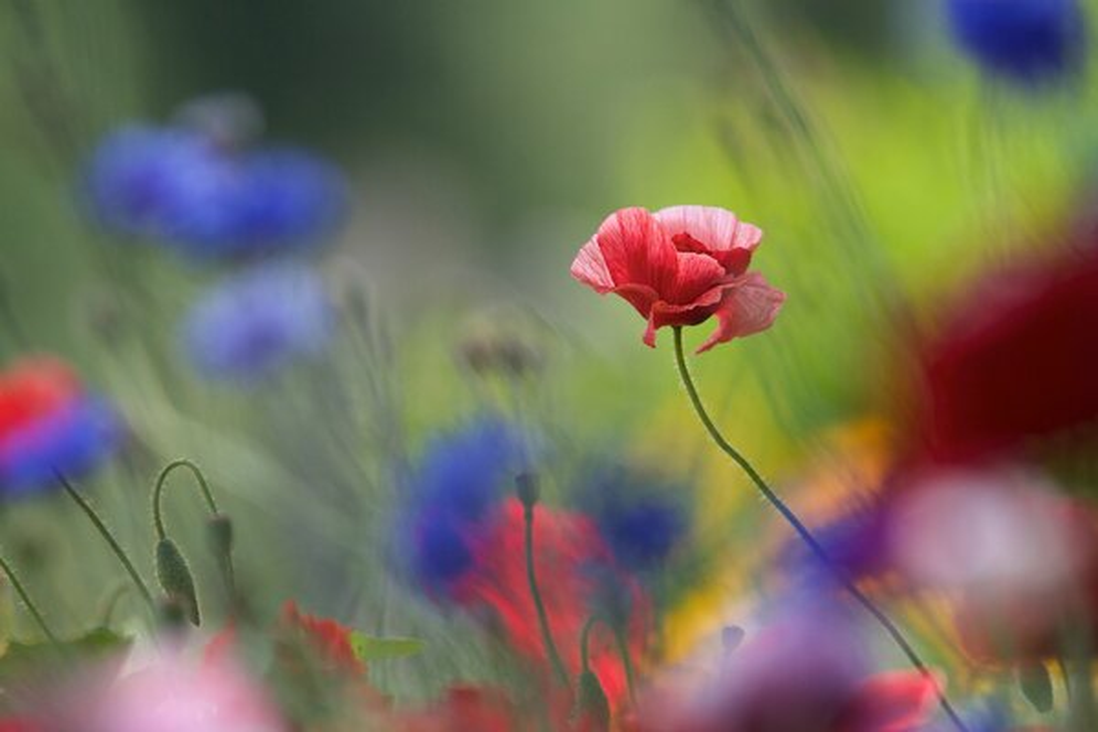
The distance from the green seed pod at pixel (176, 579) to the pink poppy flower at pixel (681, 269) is 14.7 cm.
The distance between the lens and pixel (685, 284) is 81.8 cm.
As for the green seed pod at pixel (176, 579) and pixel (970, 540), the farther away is the green seed pod at pixel (176, 579).
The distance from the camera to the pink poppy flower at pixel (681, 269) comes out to 81.7 cm.
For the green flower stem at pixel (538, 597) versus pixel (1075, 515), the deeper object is the green flower stem at pixel (538, 597).
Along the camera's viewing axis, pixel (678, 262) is 81.8 cm out.
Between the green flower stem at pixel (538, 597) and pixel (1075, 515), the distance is 16.1 cm.
